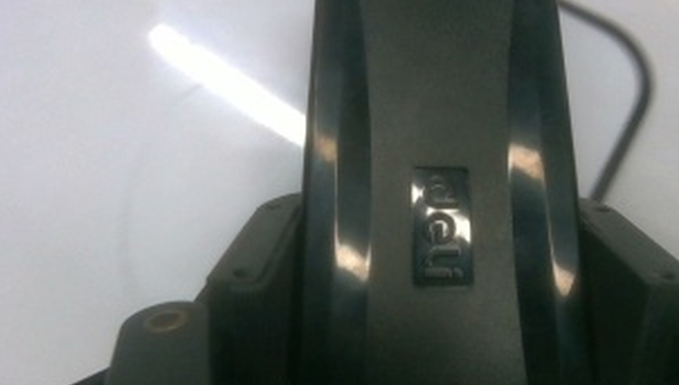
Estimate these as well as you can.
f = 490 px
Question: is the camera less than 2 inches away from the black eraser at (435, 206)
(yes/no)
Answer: no

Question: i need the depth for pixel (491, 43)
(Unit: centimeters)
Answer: 8.2

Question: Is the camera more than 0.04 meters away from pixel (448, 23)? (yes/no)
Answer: yes

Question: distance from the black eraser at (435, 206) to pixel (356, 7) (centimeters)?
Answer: 3.8

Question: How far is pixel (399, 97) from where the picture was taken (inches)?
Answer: 3.2

